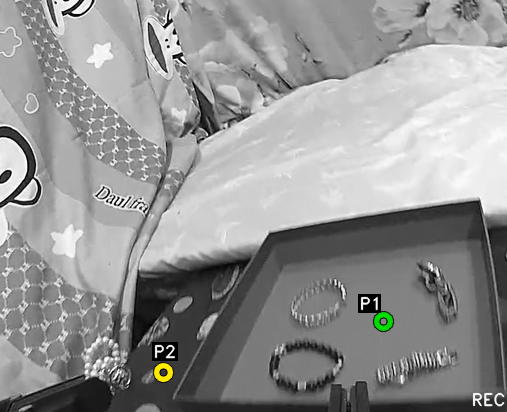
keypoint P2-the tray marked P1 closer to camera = The tray marked P1.
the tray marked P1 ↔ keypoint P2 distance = 242 millimetres.
